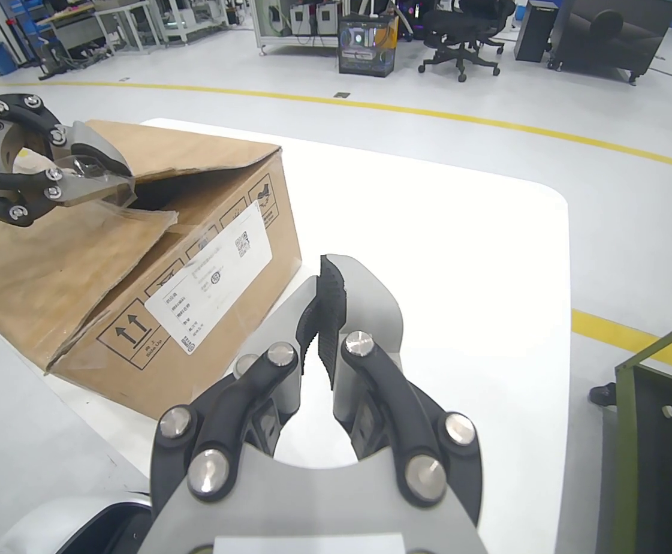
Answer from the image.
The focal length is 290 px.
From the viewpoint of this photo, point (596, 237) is 125.1 centimetres away.
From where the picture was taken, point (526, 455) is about 24.7 centimetres away.
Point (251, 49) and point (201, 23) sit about 133.7 centimetres from each other.
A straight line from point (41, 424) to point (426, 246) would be 123.7 centimetres long.
